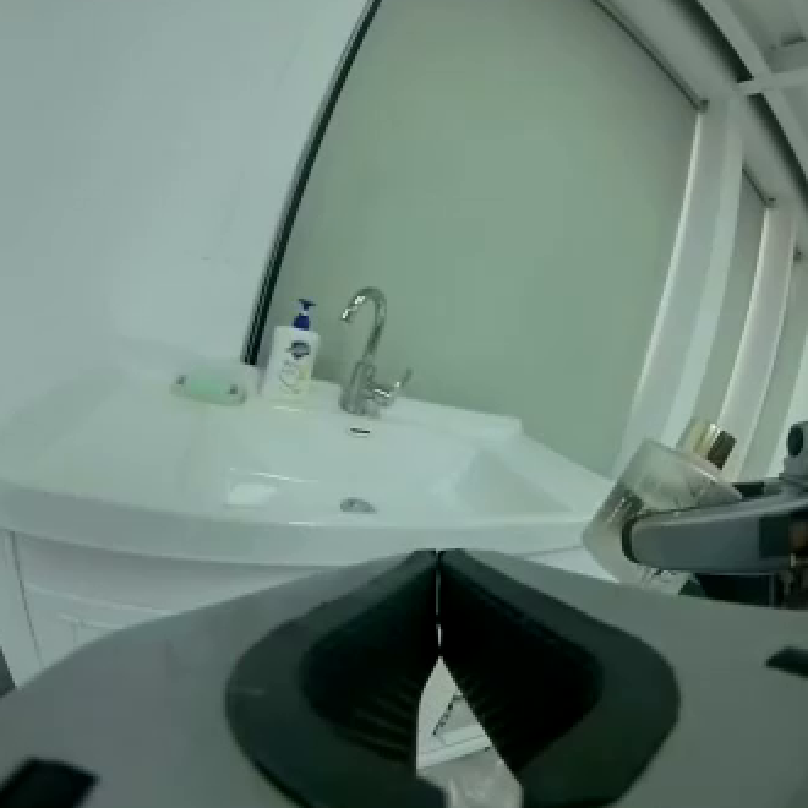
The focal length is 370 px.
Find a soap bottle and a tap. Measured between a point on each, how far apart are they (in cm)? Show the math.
Soap bottle: at (292, 356), depth: about 68.6 cm
Tap: at (363, 395), depth: about 78.6 cm
Gap in the image plane: about 14.6 cm
Depth gap = 78.6 - 68.6 = 10.0 cm
Distance = sqrt(gap in the image plane^2 + depth gap^2) = sqrt(14.6^2 + 10.0^2) = 17.7 cm
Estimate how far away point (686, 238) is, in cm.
152.3
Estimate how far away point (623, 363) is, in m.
1.500
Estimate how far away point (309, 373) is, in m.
0.729
